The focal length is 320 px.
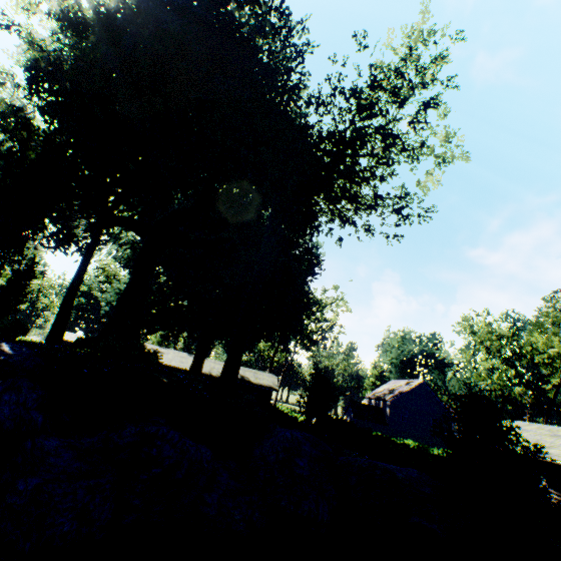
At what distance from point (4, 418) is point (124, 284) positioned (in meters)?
32.5

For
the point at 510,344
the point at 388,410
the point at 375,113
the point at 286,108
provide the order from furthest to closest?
the point at 388,410, the point at 510,344, the point at 286,108, the point at 375,113

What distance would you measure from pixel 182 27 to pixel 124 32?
5148mm

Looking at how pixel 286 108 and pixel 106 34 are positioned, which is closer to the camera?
pixel 106 34

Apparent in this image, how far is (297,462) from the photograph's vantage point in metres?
10.3

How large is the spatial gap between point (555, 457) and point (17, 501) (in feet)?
81.2

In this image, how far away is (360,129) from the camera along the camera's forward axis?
1365 cm

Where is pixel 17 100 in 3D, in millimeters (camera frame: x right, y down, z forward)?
(-22065, -15128, 26493)

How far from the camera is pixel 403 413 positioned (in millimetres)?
61232

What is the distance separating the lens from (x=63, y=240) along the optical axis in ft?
87.1

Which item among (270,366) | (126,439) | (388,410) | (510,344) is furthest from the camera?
(270,366)

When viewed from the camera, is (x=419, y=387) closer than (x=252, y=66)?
No

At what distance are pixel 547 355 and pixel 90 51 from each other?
48.7 meters

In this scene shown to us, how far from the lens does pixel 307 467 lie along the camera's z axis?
10.2 meters

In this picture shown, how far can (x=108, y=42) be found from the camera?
18882mm

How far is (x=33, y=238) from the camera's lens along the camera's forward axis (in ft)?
133

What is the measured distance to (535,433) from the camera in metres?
24.0

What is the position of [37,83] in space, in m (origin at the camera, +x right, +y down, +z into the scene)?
(-14.89, -12.10, 19.30)

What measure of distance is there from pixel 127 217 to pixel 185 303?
71.5 ft

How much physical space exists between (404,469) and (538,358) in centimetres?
4430

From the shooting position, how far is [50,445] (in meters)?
7.57

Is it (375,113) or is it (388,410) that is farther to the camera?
(388,410)

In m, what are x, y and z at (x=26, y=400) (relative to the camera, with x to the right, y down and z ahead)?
(-6.49, 3.05, 8.42)
